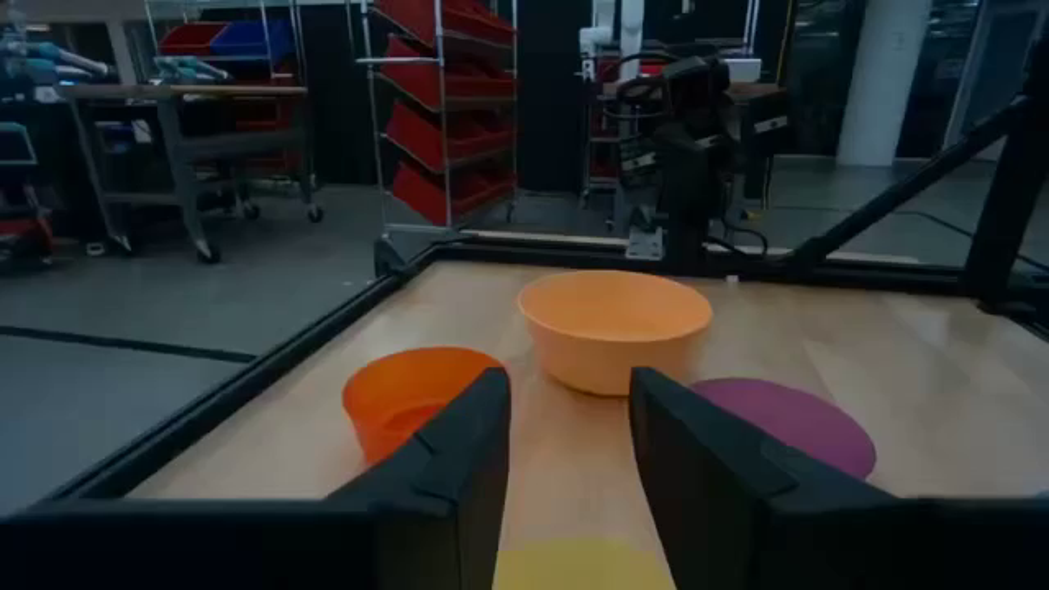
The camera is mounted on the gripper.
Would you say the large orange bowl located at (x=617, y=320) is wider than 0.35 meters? nope
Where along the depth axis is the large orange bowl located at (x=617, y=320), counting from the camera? Its depth is about 538 millimeters.
